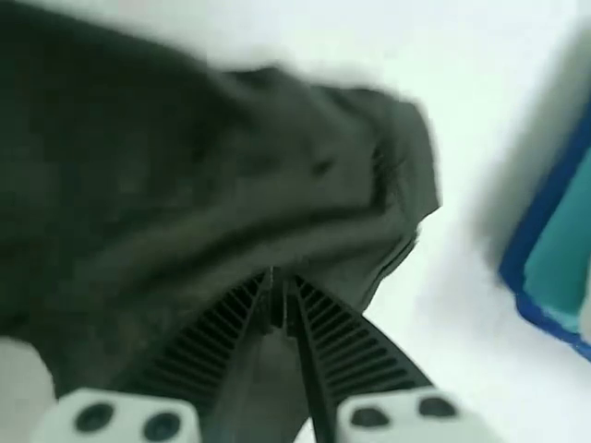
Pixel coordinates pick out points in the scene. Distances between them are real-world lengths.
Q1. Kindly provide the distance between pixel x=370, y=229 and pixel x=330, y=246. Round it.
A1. 2 centimeters

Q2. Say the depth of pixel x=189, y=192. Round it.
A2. 18 centimeters

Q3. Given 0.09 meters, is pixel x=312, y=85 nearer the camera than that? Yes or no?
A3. no

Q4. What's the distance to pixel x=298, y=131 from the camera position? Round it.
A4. 18 centimeters

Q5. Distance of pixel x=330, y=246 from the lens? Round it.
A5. 19 centimeters

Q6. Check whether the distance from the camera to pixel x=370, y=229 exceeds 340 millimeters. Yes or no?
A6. no

